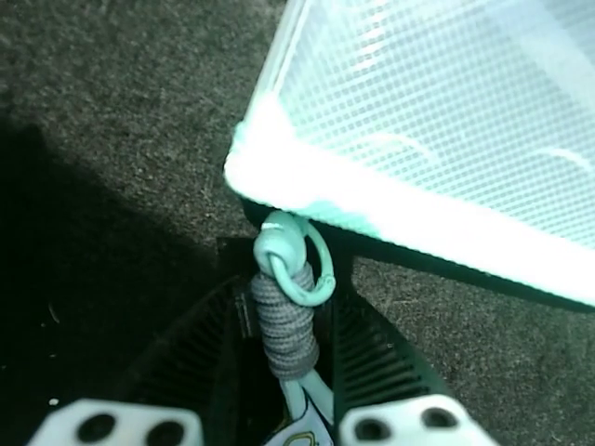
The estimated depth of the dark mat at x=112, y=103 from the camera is 0.109 metres.
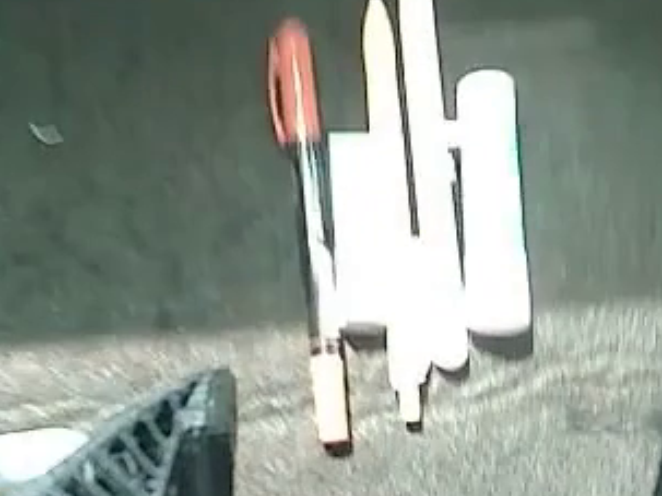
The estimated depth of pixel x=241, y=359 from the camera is 0.290 metres.
